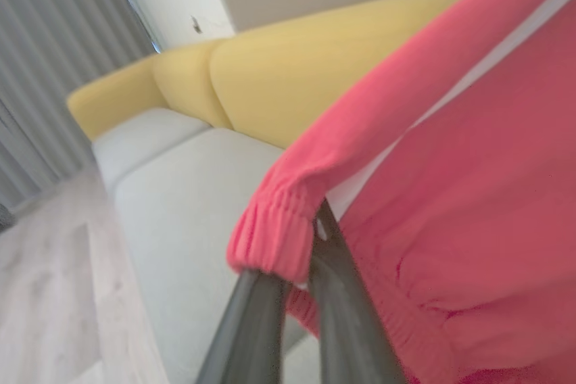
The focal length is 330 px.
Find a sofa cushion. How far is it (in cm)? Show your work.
Pixel: (151, 140)
Endpoints: (99, 169), (180, 114)
Size in the image = sqrt((180 - 99)**2 + (169 - 114)**2) = 98 px
Real size ~ 51.9 cm
Distance from the camera = focal length * real size / size in the image = 330 * 51.9 / 98 = 174.8 cm
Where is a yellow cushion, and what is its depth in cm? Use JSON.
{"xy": [286, 65], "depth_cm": 90.3}
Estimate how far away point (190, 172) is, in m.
1.129
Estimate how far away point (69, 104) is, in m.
2.370
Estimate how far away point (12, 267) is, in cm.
184.6
